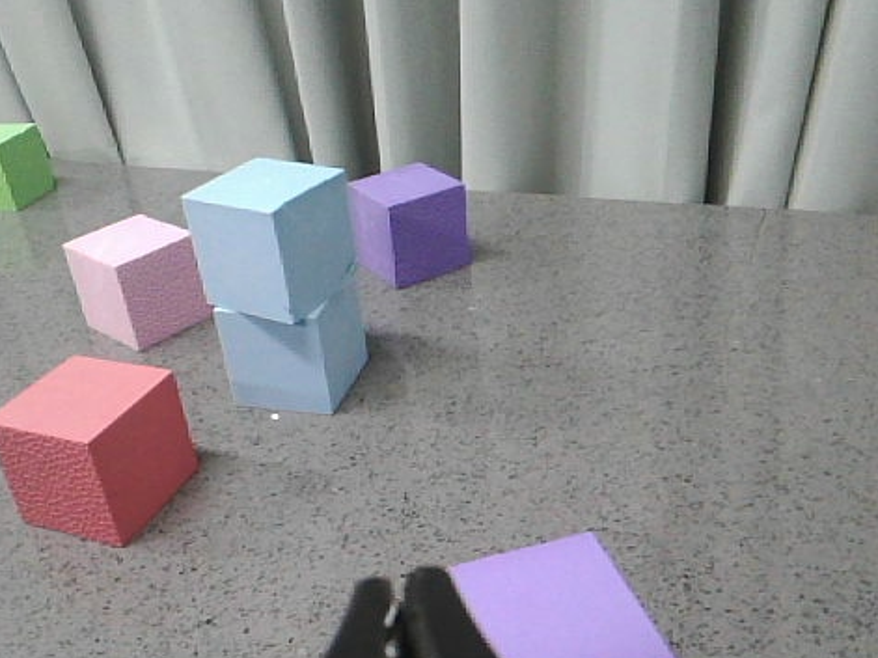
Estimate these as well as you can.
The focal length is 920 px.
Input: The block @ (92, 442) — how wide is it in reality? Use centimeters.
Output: Best guess: 8.5 cm.
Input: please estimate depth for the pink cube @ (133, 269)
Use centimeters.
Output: It's roughly 55.9 cm from the lens.
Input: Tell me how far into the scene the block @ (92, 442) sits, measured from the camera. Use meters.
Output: The block @ (92, 442) sits about 0.396 m away.
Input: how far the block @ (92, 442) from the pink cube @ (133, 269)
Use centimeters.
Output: It's about 19.2 cm.
